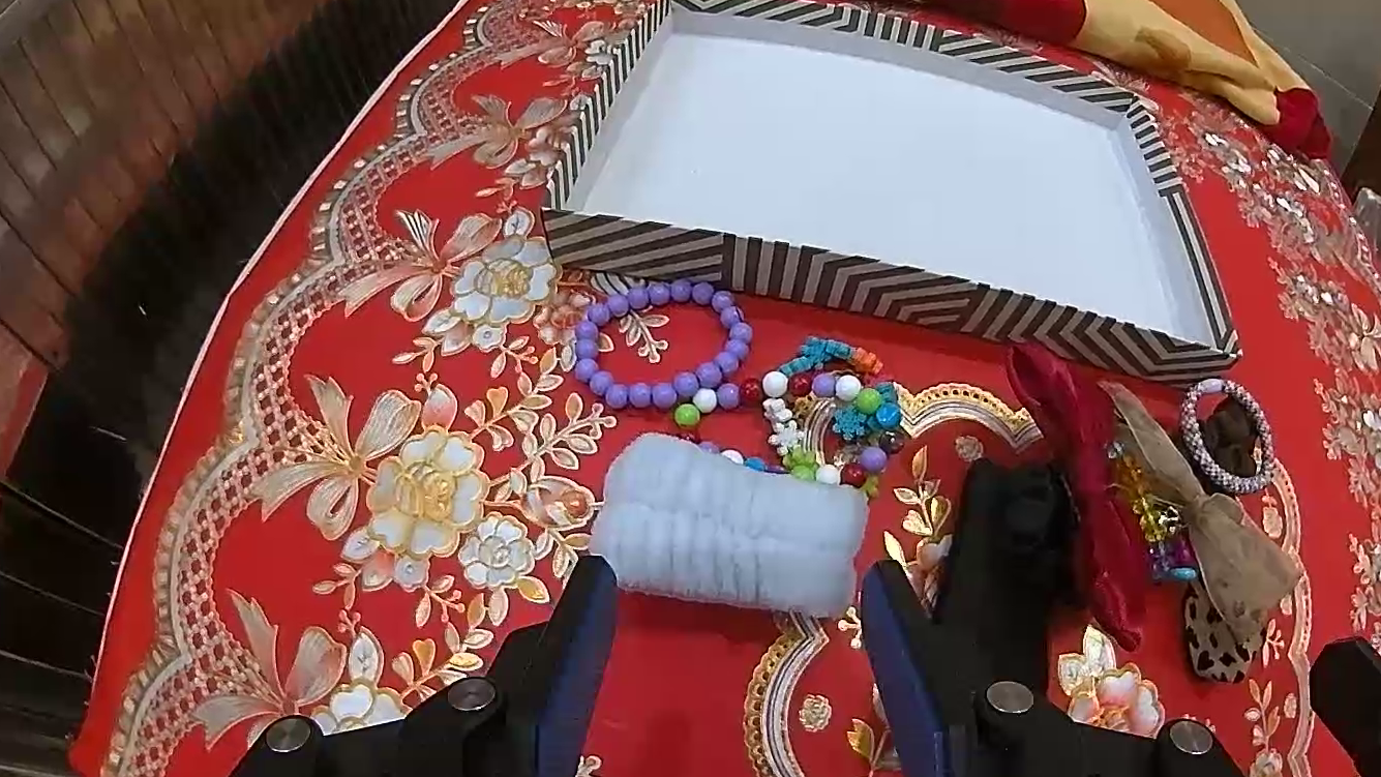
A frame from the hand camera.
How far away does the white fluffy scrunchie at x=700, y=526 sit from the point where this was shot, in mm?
Approximately 186 mm.

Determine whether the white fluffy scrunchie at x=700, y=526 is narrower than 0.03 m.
Nope.

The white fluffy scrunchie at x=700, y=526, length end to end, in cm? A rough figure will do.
Approximately 8 cm.

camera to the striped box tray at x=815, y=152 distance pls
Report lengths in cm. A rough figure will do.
Approximately 31 cm.

